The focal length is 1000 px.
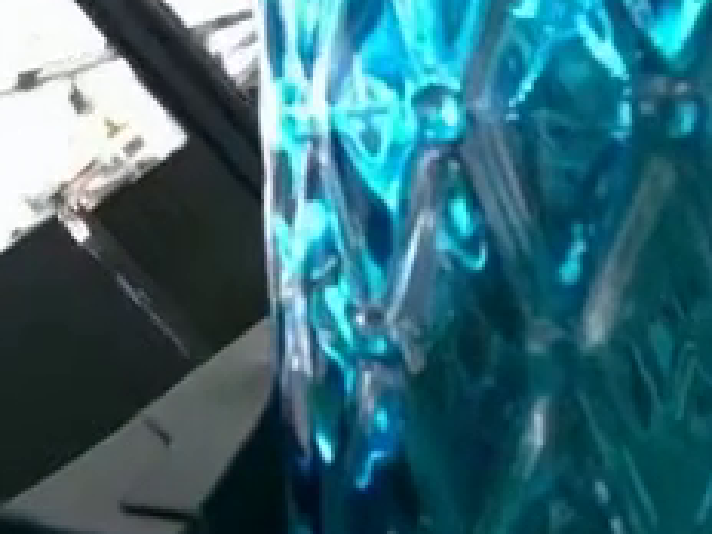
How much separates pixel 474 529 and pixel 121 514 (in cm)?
2.3

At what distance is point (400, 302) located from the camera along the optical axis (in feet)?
0.231

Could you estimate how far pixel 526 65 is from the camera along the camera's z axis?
0.212 feet

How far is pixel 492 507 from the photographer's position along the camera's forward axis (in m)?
0.069

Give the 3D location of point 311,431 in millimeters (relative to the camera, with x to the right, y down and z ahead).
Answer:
(-3, 12, 77)

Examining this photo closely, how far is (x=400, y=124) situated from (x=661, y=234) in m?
0.019

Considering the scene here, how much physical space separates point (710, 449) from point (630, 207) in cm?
1.7

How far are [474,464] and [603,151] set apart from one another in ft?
0.075

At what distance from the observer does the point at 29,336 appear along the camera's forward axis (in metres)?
2.888

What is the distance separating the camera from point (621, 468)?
0.214 feet

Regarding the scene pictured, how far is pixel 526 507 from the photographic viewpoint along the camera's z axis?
2.67 inches

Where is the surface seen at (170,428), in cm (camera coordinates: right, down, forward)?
(-1.3, 1.2, 8.0)

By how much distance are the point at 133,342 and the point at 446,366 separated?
2960 millimetres

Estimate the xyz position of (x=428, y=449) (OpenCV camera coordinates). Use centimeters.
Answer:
(0.5, 1.2, 7.1)

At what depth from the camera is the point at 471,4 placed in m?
0.066

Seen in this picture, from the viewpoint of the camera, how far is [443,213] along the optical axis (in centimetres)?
6.8

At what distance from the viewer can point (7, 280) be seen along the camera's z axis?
2.929 meters
